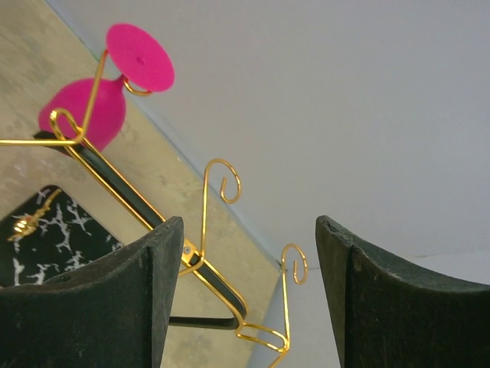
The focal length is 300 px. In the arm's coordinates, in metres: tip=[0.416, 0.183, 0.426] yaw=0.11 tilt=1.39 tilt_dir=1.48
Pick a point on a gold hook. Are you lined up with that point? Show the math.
Gold hook: at (283, 350)
Spot straight below the gripper: (29, 281)
Gap right in the image: about 0.195 m
Gap up in the image: about -0.080 m
Image right, in the arm's axes = (cos(yaw), sin(yaw)) = (cos(0.11), sin(0.11)) = (0.994, 0.110)
Image up, in the arm's axes = (-sin(yaw), cos(yaw)) = (-0.110, 0.994)
Move = gap right * image right + gap up * image up = 0.195 * (0.994, 0.110) + (-0.080) * (-0.110, 0.994) = (0.203, -0.058) m
Target = tip + move = (0.416, 0.183) + (0.203, -0.058) = (0.619, 0.125) m
Length of the move = sqrt(0.203^2 + (-0.058)^2) = 0.211 m
Lined up (within 0.02 m)? 0.211 >= 0.02, so no
